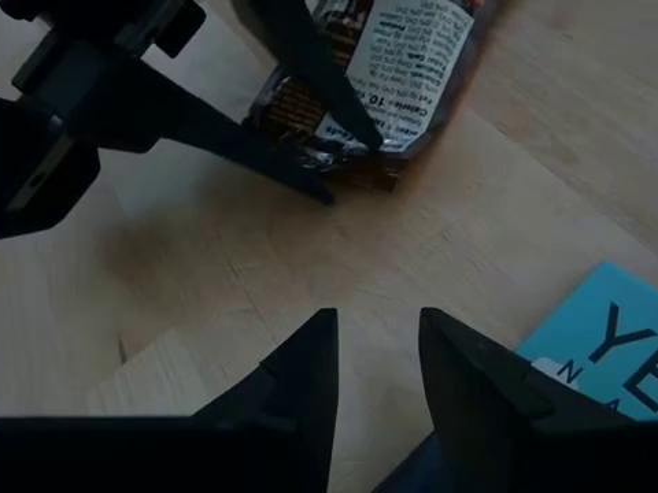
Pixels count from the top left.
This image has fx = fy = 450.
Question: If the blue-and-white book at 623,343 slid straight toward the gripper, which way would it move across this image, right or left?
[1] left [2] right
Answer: 1

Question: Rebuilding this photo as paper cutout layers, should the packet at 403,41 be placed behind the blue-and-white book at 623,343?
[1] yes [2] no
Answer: 1

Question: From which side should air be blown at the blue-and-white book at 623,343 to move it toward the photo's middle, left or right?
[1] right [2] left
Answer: 1

